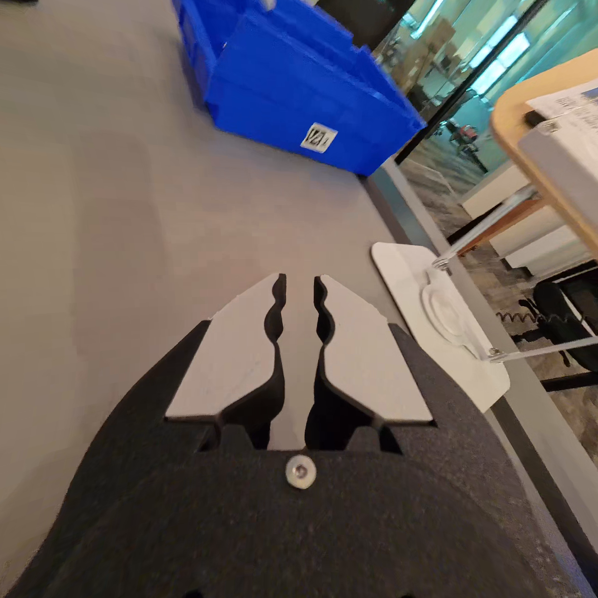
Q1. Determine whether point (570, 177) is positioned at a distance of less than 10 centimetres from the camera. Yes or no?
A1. no

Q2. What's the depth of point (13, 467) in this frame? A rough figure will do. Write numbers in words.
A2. ten centimetres

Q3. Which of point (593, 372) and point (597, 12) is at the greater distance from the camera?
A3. point (597, 12)

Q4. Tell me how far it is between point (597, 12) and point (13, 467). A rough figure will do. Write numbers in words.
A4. seven hundred eleven centimetres

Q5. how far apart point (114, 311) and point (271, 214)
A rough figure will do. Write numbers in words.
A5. seventeen centimetres

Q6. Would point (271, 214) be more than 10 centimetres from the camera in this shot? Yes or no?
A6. yes

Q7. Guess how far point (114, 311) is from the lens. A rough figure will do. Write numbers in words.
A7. fifteen centimetres

